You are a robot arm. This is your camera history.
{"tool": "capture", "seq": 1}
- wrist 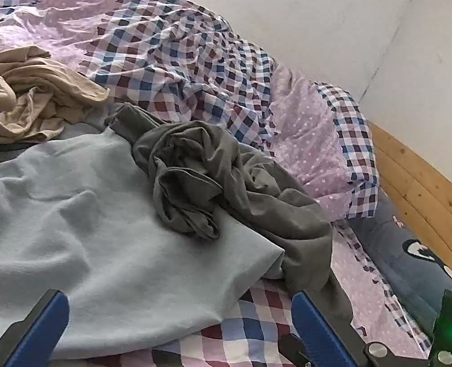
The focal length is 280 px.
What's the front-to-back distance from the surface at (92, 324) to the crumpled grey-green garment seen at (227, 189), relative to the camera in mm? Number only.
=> 174
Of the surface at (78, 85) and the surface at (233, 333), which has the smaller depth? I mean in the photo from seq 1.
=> surface at (233, 333)
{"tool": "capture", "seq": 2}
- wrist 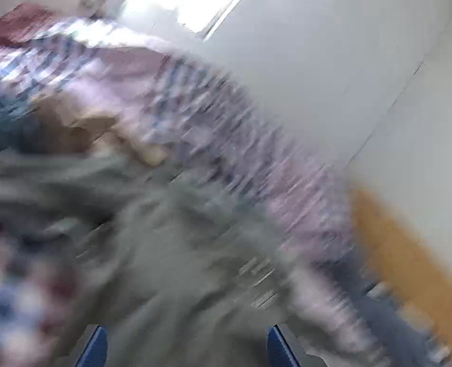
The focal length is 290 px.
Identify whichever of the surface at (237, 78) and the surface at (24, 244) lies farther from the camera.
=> surface at (237, 78)
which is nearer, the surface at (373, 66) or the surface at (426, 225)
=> surface at (426, 225)
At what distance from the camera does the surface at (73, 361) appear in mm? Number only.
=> 70
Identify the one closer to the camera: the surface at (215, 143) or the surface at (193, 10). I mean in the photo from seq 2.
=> surface at (215, 143)
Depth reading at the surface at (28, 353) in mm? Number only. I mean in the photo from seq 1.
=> 59
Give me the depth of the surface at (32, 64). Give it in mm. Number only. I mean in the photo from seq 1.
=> 333
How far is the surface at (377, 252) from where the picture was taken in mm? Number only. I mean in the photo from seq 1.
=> 774
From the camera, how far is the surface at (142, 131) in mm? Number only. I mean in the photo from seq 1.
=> 368
